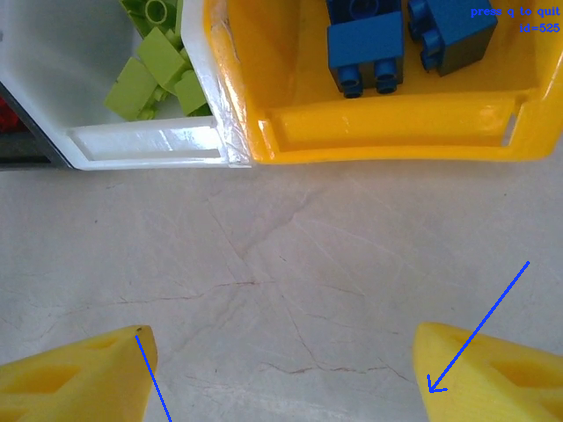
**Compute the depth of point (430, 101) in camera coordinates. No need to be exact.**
13 cm

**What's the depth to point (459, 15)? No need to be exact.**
13 cm

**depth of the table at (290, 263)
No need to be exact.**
19 cm

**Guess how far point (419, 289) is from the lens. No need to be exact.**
17 cm

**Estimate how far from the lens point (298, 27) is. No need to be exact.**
19 cm

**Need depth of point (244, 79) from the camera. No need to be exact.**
14 cm

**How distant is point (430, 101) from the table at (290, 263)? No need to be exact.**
11 cm

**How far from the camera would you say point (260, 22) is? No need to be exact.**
14 cm

